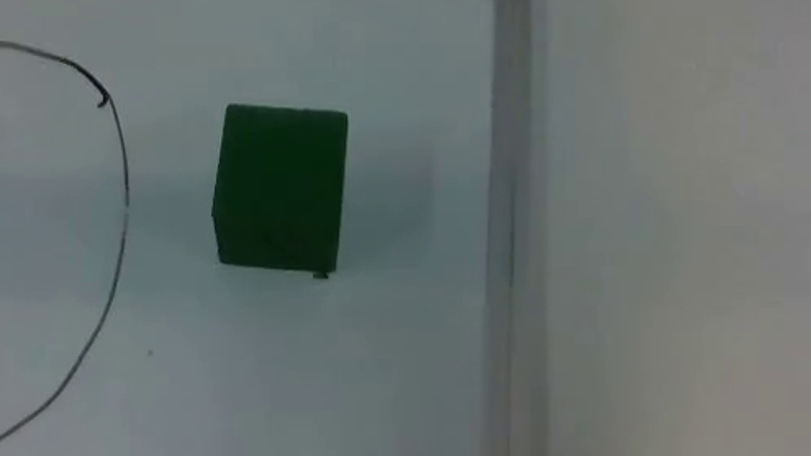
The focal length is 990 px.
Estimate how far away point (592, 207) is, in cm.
42.9
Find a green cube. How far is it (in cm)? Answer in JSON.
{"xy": [280, 166], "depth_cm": 38.1}
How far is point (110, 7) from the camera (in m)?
0.481
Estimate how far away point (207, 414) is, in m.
0.393
